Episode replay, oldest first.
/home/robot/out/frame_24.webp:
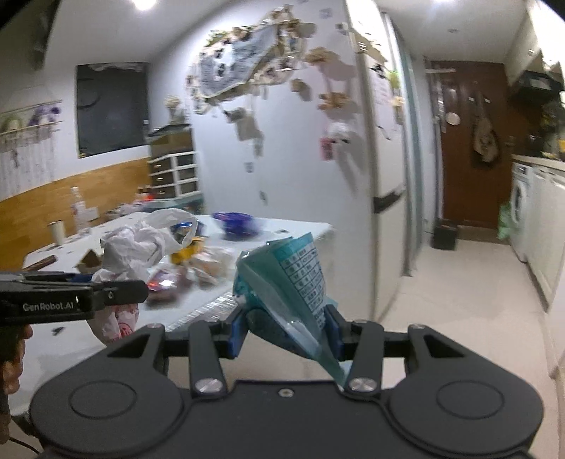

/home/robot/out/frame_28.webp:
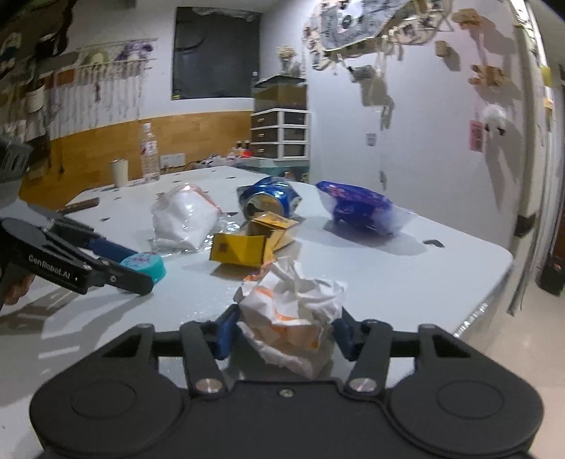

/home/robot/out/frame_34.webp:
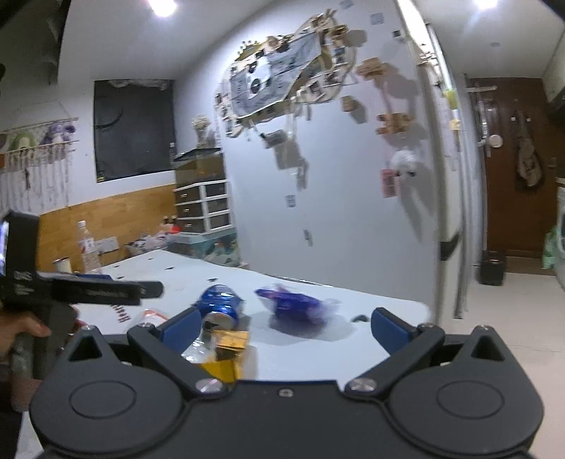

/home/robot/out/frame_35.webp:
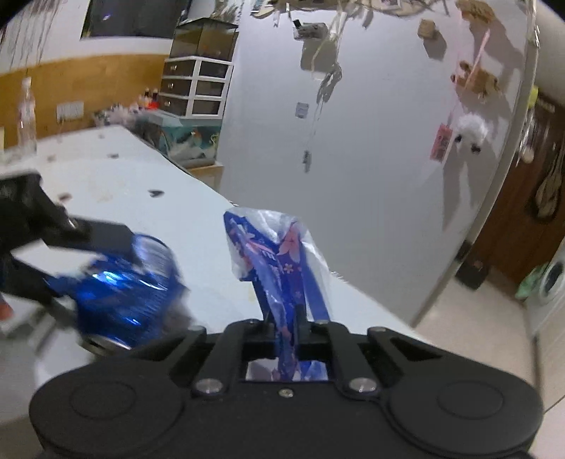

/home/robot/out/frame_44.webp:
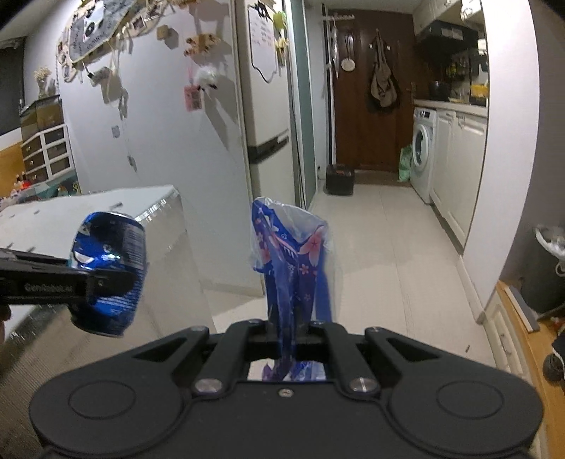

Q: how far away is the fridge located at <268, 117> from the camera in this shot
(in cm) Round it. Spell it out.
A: One hundred two centimetres.
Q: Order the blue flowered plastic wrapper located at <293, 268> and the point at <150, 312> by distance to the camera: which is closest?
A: The blue flowered plastic wrapper located at <293, 268>.
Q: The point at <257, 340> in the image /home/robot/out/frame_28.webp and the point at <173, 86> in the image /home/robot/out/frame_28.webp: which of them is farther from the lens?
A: The point at <173, 86> in the image /home/robot/out/frame_28.webp.
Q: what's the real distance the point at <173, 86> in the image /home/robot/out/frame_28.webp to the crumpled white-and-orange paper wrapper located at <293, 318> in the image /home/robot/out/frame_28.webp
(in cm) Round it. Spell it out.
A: One hundred eighty-seven centimetres.
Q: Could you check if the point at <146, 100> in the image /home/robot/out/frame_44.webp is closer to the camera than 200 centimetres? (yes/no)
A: Yes.
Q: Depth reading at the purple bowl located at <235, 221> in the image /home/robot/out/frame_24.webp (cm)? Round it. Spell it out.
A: Fifty-nine centimetres.
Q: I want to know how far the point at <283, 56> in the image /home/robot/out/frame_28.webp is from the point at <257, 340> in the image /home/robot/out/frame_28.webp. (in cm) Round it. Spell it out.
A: One hundred sixty centimetres.
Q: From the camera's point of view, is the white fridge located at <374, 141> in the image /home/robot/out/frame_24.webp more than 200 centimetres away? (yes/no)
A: No.
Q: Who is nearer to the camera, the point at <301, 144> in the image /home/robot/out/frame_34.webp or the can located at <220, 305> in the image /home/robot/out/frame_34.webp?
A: The can located at <220, 305> in the image /home/robot/out/frame_34.webp.
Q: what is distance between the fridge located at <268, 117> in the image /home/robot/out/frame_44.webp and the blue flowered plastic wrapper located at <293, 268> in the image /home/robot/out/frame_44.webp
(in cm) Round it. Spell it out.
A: One hundred six centimetres.
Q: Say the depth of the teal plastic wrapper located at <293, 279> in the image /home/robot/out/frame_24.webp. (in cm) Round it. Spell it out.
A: Twelve centimetres.
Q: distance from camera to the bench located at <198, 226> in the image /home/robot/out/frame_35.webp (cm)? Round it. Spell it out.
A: Thirty-three centimetres.
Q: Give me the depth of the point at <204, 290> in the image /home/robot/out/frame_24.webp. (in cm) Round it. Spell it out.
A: Thirty-seven centimetres.
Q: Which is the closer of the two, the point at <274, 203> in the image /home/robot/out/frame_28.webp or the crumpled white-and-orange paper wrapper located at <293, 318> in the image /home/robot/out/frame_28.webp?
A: The crumpled white-and-orange paper wrapper located at <293, 318> in the image /home/robot/out/frame_28.webp.
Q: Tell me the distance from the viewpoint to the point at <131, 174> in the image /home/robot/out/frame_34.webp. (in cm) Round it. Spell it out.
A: One hundred fifty-seven centimetres.
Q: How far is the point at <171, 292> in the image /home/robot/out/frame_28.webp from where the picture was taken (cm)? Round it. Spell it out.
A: Twenty centimetres.
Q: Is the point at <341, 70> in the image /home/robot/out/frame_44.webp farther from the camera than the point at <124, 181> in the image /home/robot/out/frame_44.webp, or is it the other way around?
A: The point at <341, 70> in the image /home/robot/out/frame_44.webp.
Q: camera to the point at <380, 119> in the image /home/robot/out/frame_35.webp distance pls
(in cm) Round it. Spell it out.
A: Sixty-eight centimetres.
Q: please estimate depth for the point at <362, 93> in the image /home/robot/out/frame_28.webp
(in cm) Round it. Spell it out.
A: One hundred one centimetres.
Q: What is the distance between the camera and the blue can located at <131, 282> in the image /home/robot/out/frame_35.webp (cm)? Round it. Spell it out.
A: Sixteen centimetres.
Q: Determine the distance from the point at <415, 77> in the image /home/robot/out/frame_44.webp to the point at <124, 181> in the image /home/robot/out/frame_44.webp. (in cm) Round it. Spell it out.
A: Two hundred eighty-two centimetres.
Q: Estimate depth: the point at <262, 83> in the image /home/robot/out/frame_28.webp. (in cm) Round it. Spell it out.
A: One hundred thirty-five centimetres.
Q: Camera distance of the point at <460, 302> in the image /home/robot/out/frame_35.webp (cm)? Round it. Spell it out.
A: One hundred fifty-nine centimetres.
